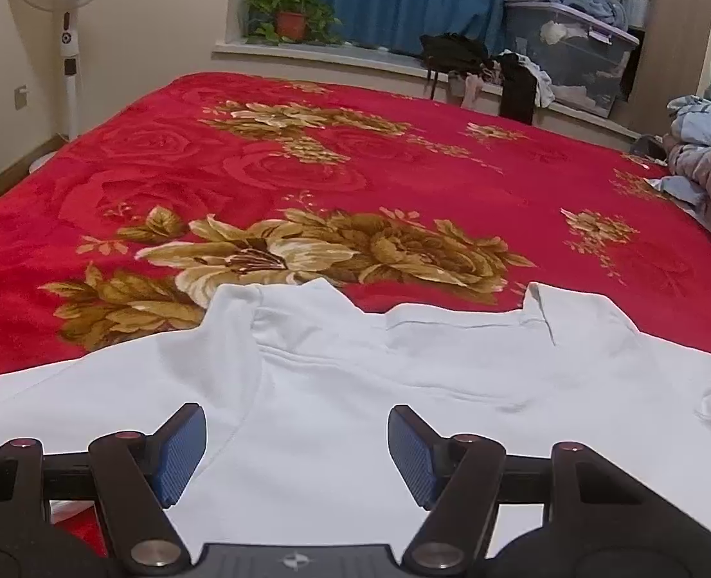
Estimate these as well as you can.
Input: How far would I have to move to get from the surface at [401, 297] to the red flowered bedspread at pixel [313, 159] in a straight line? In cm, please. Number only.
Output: 39.1
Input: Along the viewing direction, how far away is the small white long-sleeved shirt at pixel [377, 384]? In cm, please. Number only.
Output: 32.3
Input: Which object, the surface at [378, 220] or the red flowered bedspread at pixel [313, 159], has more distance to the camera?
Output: red flowered bedspread at pixel [313, 159]
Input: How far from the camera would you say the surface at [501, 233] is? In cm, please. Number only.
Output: 64.7
